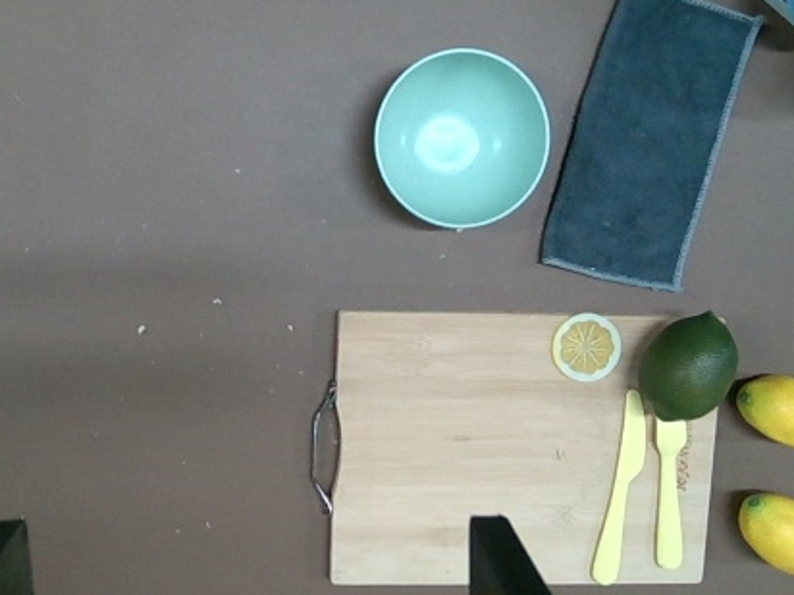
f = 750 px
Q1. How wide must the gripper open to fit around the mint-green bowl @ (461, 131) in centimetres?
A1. 13.2

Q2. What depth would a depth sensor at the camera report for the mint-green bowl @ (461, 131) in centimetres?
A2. 59.9

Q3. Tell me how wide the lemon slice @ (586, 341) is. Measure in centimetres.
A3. 5.9

